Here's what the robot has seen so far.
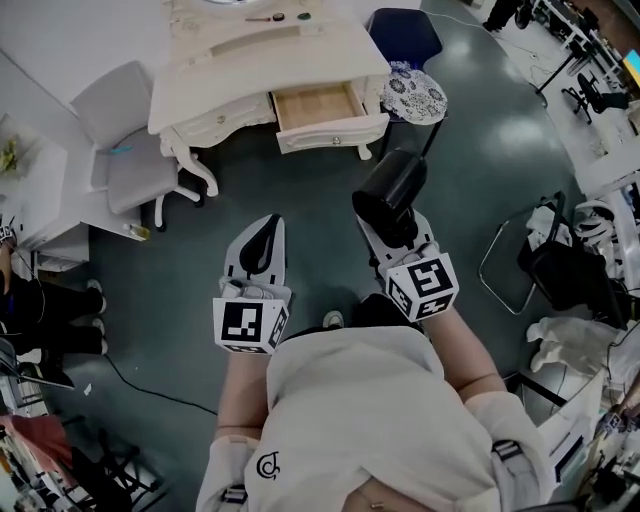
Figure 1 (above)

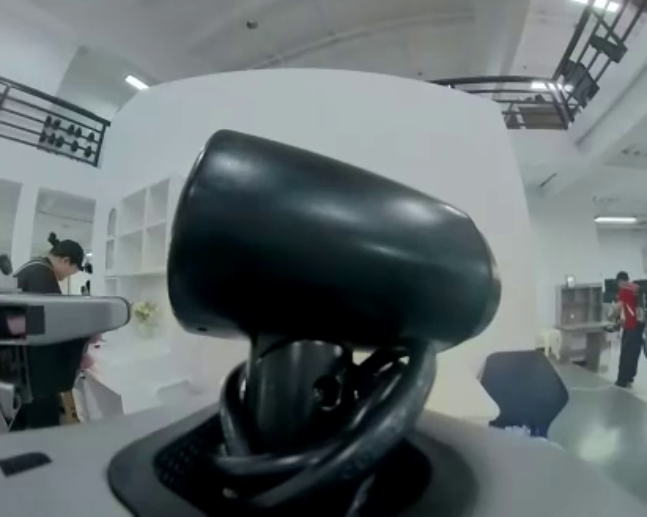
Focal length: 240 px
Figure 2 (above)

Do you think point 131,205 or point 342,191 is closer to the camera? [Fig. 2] Point 342,191
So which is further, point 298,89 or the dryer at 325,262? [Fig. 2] Point 298,89
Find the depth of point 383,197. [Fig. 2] Around 8.5 cm
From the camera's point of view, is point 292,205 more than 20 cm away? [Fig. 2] Nope
